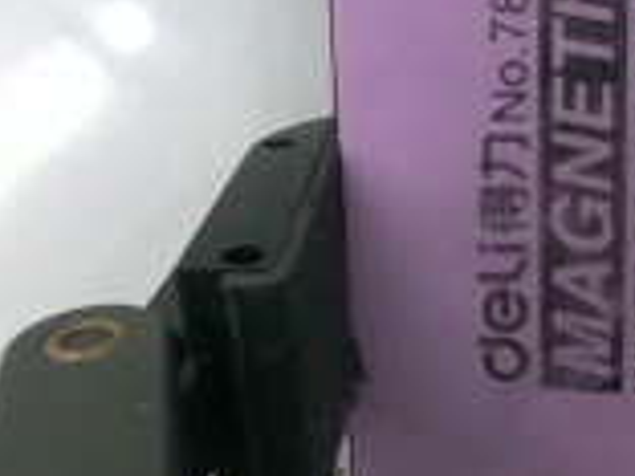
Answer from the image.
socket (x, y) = Socket not found.
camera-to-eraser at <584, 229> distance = 93 mm.
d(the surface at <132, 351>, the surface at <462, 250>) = 37 mm.
